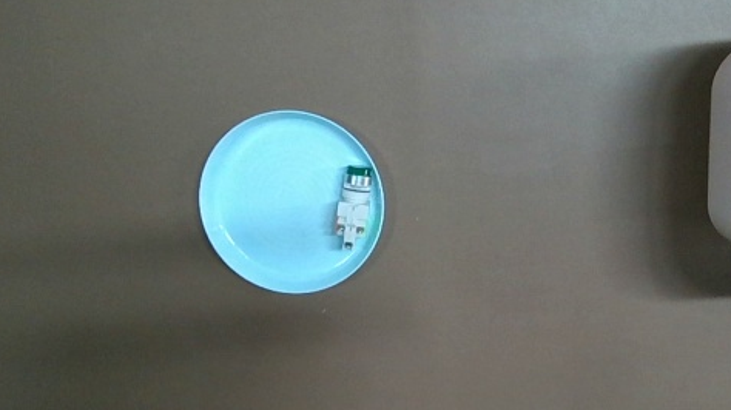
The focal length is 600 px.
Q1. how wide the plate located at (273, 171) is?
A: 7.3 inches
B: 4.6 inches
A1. A: 7.3 inches

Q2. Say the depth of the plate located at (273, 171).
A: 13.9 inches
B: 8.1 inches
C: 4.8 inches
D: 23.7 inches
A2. D: 23.7 inches

